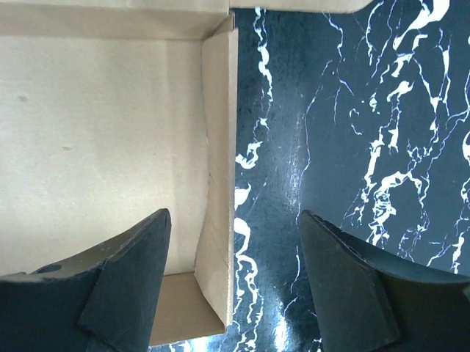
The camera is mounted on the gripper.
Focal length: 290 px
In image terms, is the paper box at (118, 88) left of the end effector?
yes
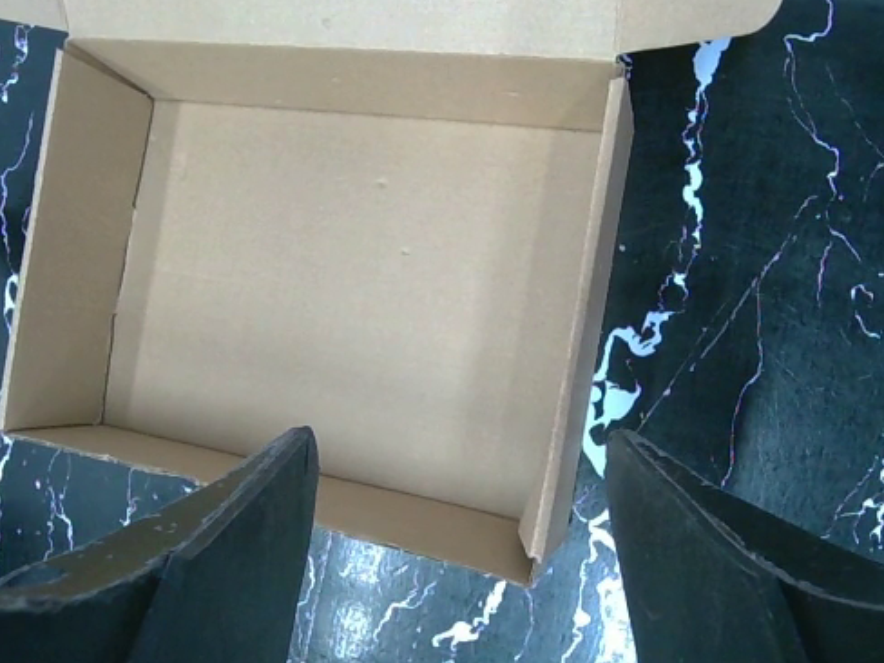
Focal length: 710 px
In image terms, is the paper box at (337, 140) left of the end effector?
yes
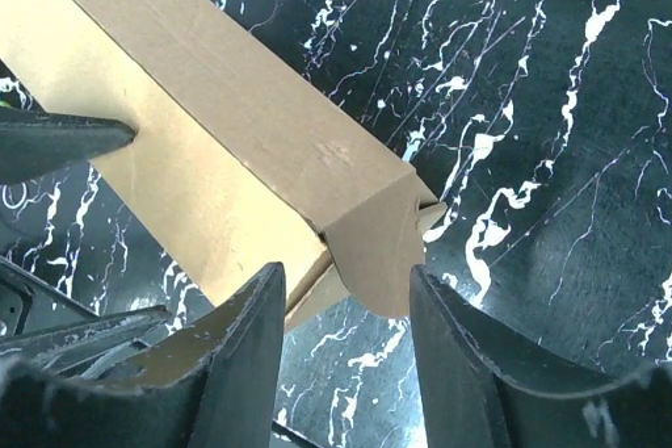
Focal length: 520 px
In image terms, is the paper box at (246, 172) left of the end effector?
yes
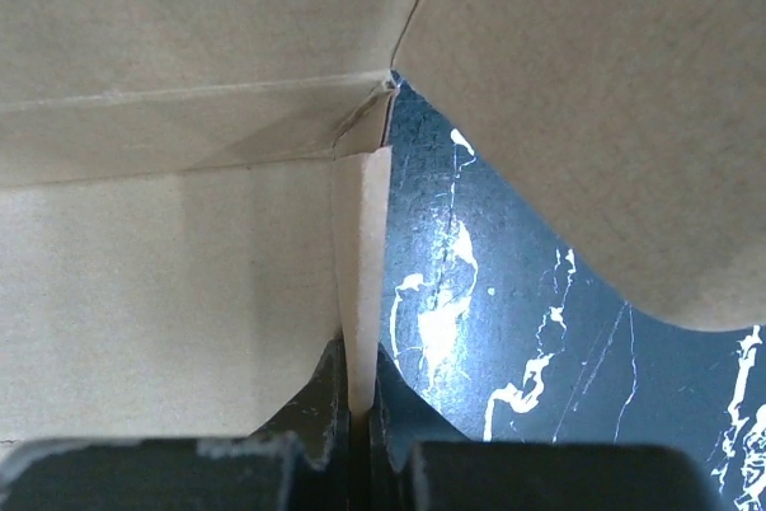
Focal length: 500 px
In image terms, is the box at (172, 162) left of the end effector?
yes
